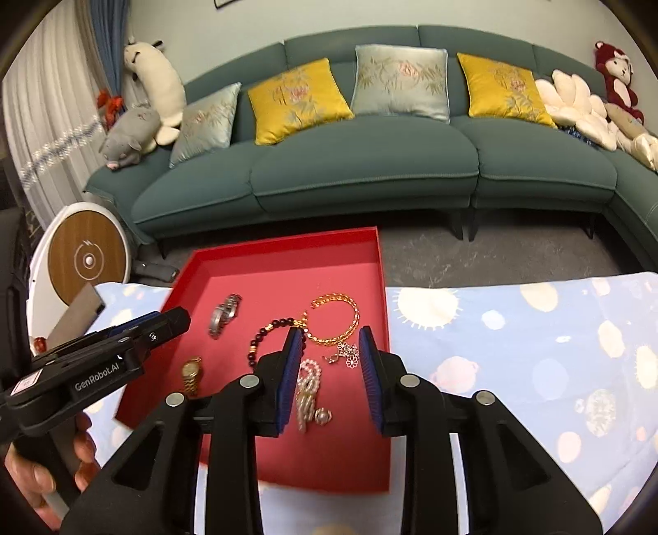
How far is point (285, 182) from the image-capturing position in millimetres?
722

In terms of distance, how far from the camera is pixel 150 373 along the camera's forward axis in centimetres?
20.1

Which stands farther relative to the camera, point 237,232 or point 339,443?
point 237,232

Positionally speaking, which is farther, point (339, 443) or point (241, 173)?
point (241, 173)

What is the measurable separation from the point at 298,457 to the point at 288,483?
0.079 ft

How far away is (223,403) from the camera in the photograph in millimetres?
64

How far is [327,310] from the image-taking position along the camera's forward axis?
257 mm

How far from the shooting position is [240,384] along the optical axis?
0.07 metres

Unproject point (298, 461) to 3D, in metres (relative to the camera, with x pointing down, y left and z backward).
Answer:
(0.149, 0.023, -0.151)

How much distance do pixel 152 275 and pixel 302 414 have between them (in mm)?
1218

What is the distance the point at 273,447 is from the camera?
16.1cm

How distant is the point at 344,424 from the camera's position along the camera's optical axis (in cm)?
16.9

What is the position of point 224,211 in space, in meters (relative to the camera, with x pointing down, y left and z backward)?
(-0.194, 0.362, -0.814)

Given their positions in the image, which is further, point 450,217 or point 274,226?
point 274,226

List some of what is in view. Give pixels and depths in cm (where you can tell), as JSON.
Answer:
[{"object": "gold bangle", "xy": [335, 317]}, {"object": "gold watch", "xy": [191, 375], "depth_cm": 20.8}, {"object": "red tray", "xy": [288, 251], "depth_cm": 29.3}, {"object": "silver watch", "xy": [224, 315], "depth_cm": 26.5}, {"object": "dark bead bracelet", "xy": [263, 333]}, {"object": "pearl strand", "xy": [306, 395]}]

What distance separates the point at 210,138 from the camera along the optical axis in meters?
0.98

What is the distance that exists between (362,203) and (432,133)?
0.33m

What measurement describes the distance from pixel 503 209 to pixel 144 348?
4.026ft
